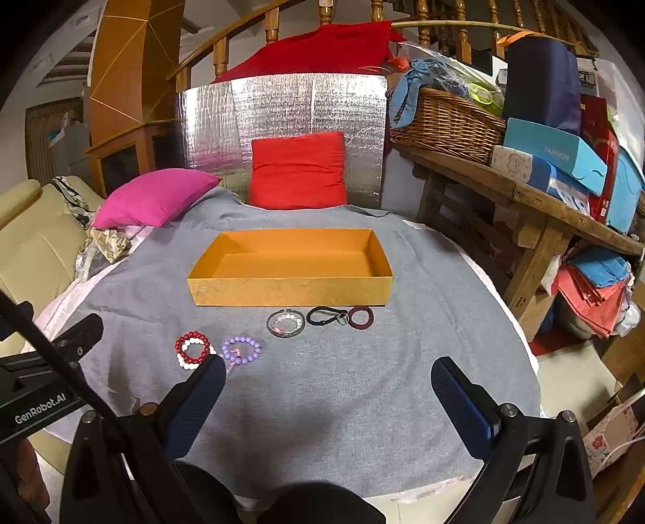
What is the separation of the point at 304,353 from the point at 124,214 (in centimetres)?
70.3

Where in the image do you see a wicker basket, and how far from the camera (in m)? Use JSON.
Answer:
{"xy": [448, 121], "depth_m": 0.582}

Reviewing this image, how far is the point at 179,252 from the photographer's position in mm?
610

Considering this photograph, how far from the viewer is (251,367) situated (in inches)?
12.88

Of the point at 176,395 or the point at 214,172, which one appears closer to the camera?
the point at 176,395

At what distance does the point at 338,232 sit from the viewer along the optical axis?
561mm

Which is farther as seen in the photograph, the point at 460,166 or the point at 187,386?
the point at 460,166

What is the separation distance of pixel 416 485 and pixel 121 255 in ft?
3.249

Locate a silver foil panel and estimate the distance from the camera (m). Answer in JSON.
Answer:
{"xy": [282, 109], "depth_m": 0.900}

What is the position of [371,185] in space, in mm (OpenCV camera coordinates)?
(222, -483, 1127)

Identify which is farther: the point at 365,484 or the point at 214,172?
the point at 214,172

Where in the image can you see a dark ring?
[285, 323]

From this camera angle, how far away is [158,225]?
0.551 m

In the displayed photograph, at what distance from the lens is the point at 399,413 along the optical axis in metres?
0.276

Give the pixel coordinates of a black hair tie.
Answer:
(325, 315)

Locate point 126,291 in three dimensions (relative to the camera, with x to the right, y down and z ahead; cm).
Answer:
(-48.6, 1.7, 45.8)

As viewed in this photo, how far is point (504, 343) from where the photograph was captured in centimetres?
36.0

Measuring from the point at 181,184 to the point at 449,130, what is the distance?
0.885m

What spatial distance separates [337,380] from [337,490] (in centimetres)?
14.8

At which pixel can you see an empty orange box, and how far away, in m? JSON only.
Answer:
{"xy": [290, 288], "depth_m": 0.408}

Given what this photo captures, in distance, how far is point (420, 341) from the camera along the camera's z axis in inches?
14.53

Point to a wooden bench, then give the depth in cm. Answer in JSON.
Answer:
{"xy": [524, 194], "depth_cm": 34.7}

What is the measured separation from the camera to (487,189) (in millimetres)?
451
